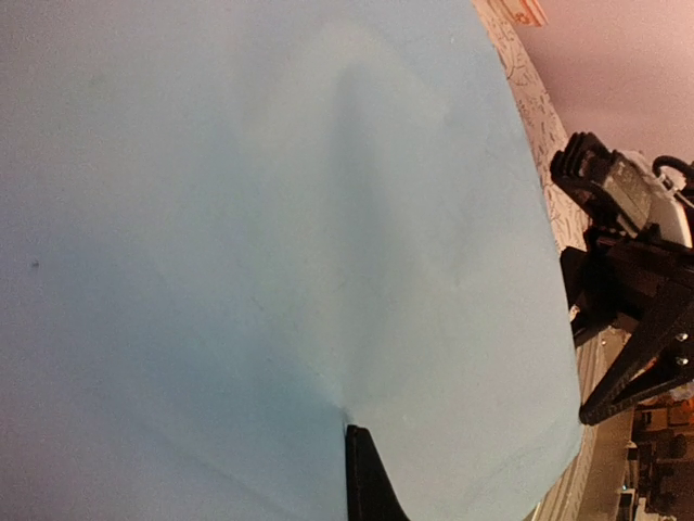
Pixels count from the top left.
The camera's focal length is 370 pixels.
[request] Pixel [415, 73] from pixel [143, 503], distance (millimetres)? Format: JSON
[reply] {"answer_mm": 201}
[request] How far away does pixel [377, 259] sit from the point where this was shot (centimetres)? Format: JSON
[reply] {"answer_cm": 12.6}
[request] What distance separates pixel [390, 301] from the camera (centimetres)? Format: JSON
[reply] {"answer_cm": 12.5}
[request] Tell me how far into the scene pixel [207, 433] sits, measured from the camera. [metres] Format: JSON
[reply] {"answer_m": 0.077}
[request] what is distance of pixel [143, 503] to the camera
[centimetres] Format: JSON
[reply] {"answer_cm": 6.4}
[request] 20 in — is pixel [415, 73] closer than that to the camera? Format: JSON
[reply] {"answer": true}
